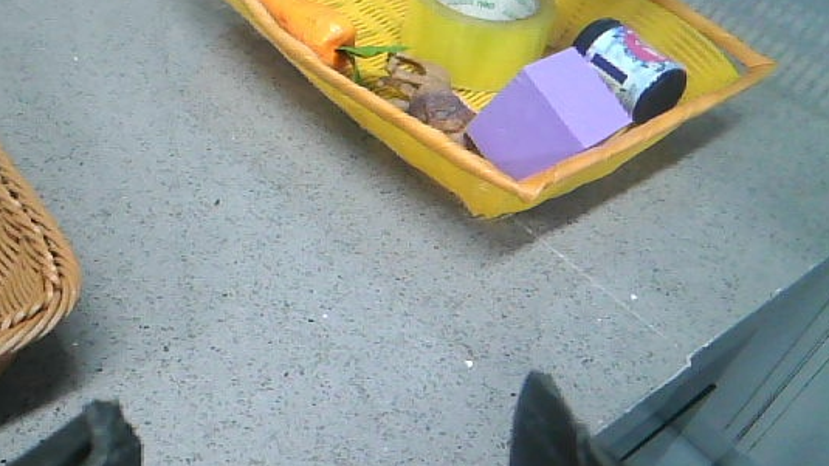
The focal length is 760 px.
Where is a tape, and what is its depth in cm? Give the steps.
Position in the image: (478, 22)
Endpoints: (408, 14), (547, 41)
Apparent size = sqrt((547 - 408)^2 + (41 - 14)^2) = 142 px
True size ≈ 10.3 cm
Depth = focal length * true size / apparent size = 760 * 10.3 / 142 = 55.1 cm
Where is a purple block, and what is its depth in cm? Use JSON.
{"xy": [557, 109], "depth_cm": 43.3}
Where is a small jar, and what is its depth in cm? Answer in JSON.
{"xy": [646, 81], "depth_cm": 53.0}
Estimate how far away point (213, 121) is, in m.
0.521
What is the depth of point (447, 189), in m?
0.493
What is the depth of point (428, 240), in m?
0.457
